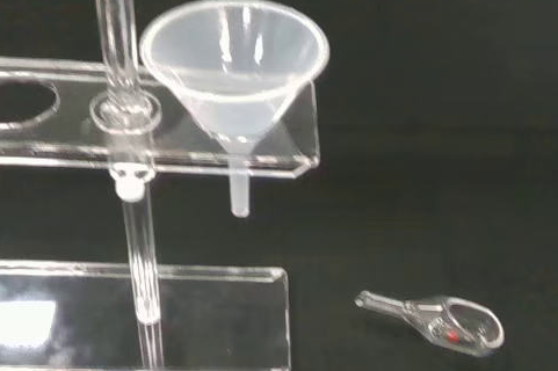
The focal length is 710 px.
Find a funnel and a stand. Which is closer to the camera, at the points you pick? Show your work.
Funnel: pixel (237, 58), depth: about 36.7 cm
Stand: pixel (20, 320), depth: about 49.3 cm
Comparison: 36.7 < 49.3
Closer: funnel
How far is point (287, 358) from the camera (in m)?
0.491
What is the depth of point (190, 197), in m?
0.594
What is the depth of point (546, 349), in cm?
51.9
